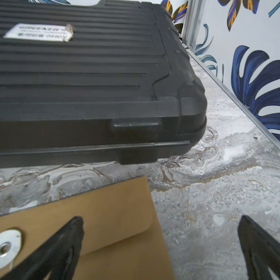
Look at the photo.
the disc at (3, 249) depth estimate: 12 centimeters.
the disc at (3, 249) offset left or right of the jaws: Left 13 centimeters.
Wrist camera up/down from the gripper axis toward the disc at (3, 249): Down.
